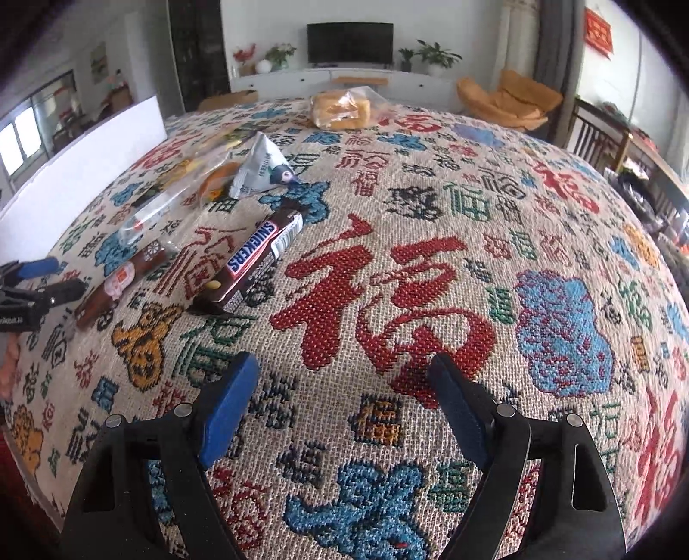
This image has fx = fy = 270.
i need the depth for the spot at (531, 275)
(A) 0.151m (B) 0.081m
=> (A)
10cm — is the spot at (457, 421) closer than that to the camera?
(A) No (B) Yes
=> (B)
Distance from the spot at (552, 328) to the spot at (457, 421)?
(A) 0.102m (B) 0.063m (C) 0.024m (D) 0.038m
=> (A)
